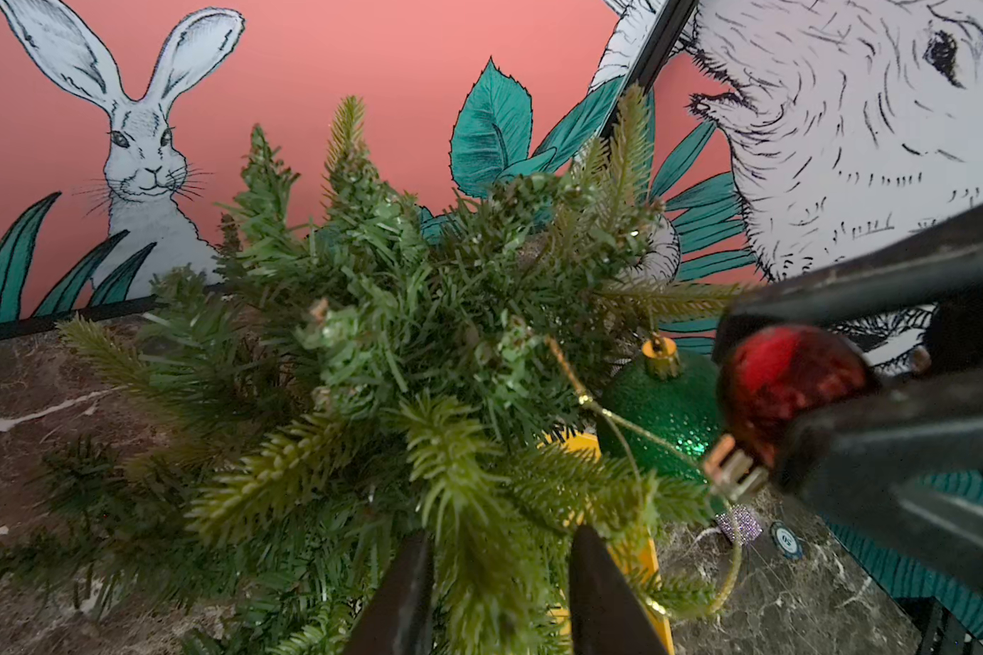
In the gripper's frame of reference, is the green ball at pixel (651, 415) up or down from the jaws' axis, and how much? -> 2.4 centimeters down.
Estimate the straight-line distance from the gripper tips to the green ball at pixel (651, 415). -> Roughly 8.6 centimeters.
